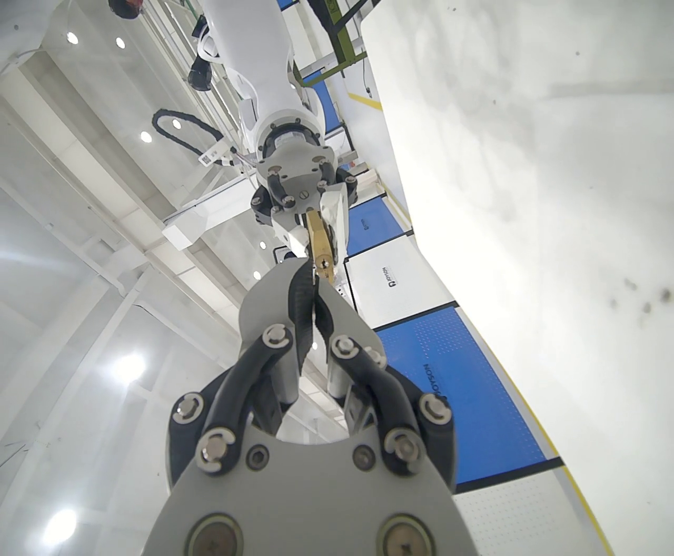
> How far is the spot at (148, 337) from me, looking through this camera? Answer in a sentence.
The spot at (148, 337) appears at a camera distance of 3164 mm.
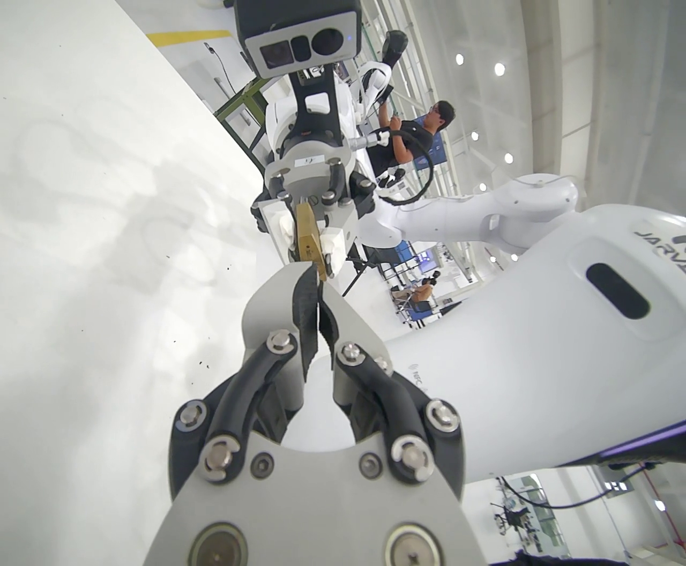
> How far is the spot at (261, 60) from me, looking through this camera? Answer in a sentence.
The spot at (261, 60) appears at a camera distance of 141 mm.
